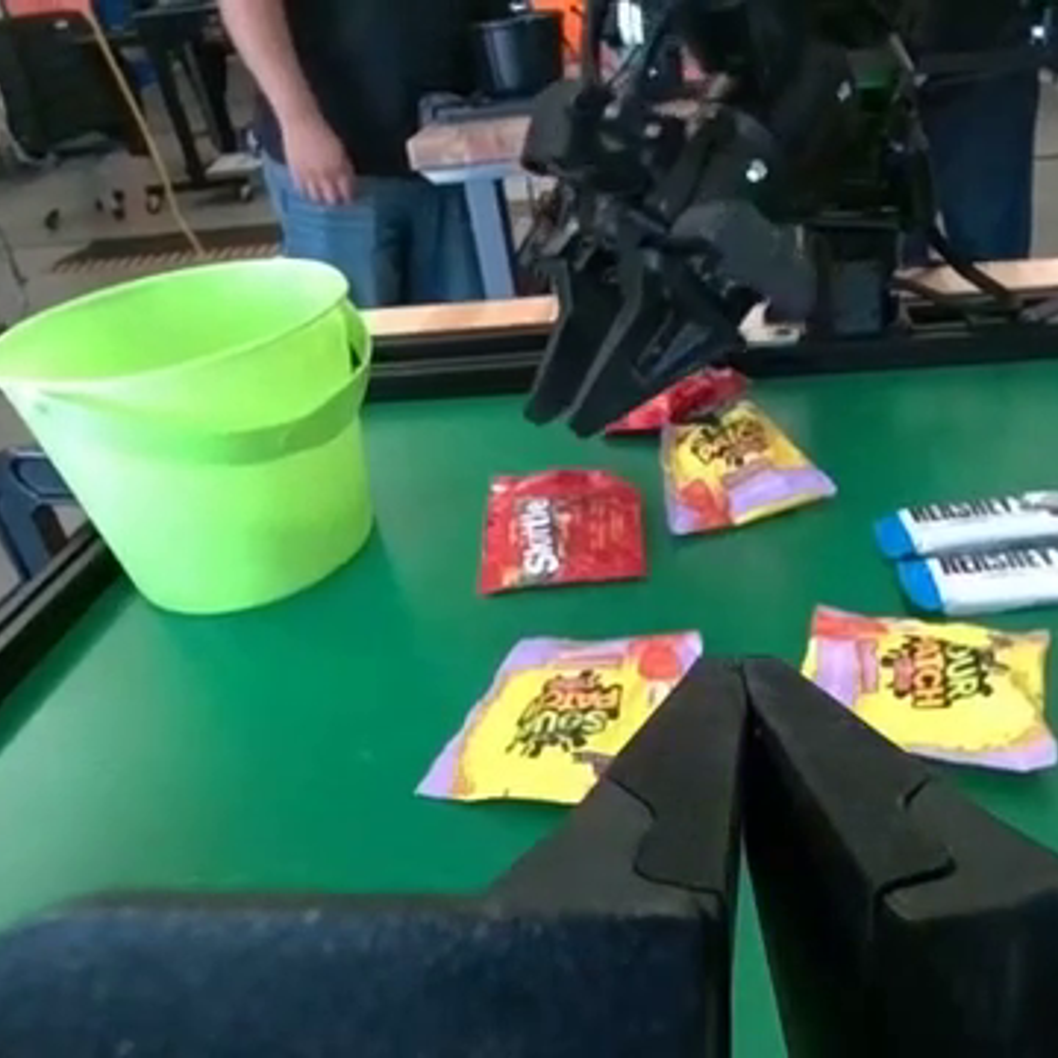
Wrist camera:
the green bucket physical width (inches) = 4.8
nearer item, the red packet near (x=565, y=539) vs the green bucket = green bucket
